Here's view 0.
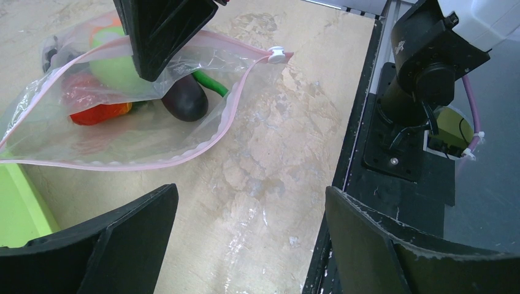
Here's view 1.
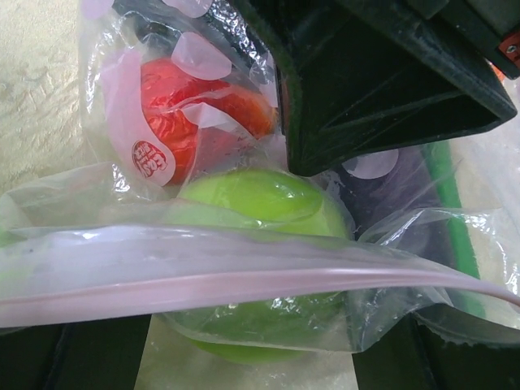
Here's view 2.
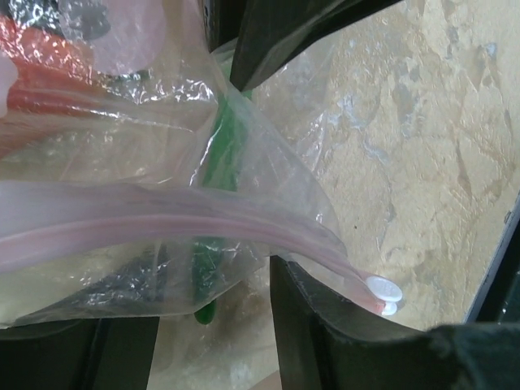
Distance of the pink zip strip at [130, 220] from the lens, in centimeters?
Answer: around 10.1 cm
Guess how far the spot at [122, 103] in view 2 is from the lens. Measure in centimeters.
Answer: around 9.4 cm
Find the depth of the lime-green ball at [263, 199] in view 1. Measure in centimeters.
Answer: around 11.7 cm
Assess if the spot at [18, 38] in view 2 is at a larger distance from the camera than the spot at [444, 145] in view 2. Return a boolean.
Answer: false
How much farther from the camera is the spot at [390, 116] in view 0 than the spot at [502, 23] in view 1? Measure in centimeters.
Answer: 27.6 cm
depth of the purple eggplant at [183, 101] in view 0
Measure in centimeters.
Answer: around 30.8 cm
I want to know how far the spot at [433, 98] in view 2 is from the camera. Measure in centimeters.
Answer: around 21.1 cm
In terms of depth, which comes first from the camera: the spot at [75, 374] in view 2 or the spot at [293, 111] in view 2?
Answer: the spot at [75, 374] in view 2
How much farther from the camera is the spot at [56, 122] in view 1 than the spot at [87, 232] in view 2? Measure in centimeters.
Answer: 10.2 cm
